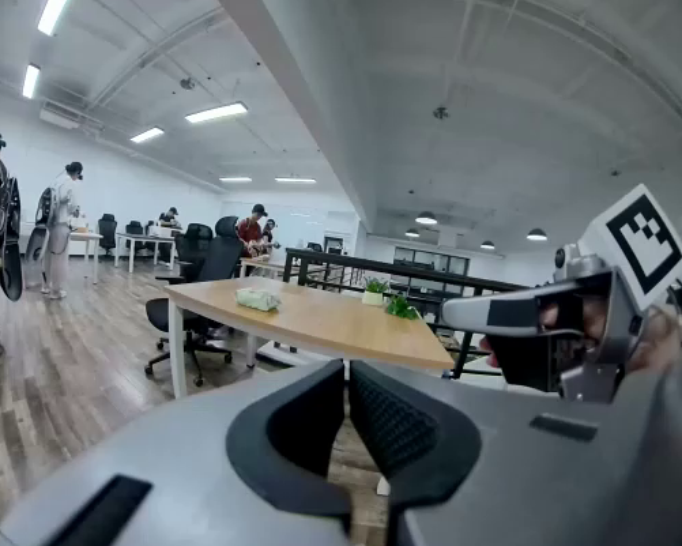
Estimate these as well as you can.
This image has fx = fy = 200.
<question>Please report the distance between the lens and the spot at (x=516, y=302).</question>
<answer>I'd estimate 116mm.</answer>
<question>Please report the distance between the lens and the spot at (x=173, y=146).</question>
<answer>I'd estimate 4210mm.</answer>
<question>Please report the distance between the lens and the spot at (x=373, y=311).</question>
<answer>I'd estimate 1134mm.</answer>
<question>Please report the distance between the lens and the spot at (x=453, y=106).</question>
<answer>I'd estimate 2425mm.</answer>
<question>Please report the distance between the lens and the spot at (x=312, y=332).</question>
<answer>I'd estimate 687mm.</answer>
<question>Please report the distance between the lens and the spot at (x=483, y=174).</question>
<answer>I'd estimate 4094mm.</answer>
